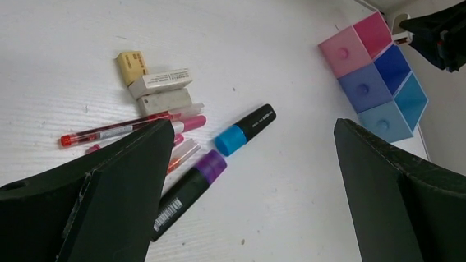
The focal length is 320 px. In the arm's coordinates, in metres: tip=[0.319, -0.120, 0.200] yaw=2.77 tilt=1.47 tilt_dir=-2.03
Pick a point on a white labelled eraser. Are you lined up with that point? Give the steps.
White labelled eraser: pixel (158, 103)
Spot straight below the gripper: (112, 196)
Offset right in the image ≈ 0.020 m
Offset up in the image ≈ 0.094 m
Image right, in the arm's axes = (cos(yaw), sin(yaw)) = (cos(2.77), sin(2.77)) = (-0.932, 0.363)
Image up, in the arm's axes = (-sin(yaw), cos(yaw)) = (-0.363, -0.932)
Move = offset right × image right + offset up × image up = 0.020 × (-0.932, 0.363) + 0.094 × (-0.363, -0.932) = (-0.053, -0.080) m
Goal = tip + move = (0.319, -0.120) + (-0.053, -0.080) = (0.266, -0.200) m
Distance to move = √((-0.053)² + (-0.080)²) = 0.096 m
Lined up (within 0.02 m)? 0.096 ≥ 0.02, so no
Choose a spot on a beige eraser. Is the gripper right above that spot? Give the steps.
Beige eraser: pixel (130, 62)
Spot straight below the gripper: (112, 196)
Offset right in the image ≈ -0.018 m (measured parallel to the ground, though from here the point appears right of the landing spot)
Offset up in the image ≈ 0.125 m
Image right, in the arm's axes = (cos(yaw), sin(yaw)) = (cos(2.77), sin(2.77)) = (-0.932, 0.363)
Image up, in the arm's axes = (-sin(yaw), cos(yaw)) = (-0.363, -0.932)
Move = offset right × image right + offset up × image up = -0.018 × (-0.932, 0.363) + 0.125 × (-0.363, -0.932) = (-0.029, -0.123) m
Goal = tip + move = (0.319, -0.120) + (-0.029, -0.123) = (0.290, -0.243) m
Distance to move = √((-0.029)² + (-0.123)²) = 0.126 m
Lined up (within 0.02 m)? 0.126 ≥ 0.02, so no
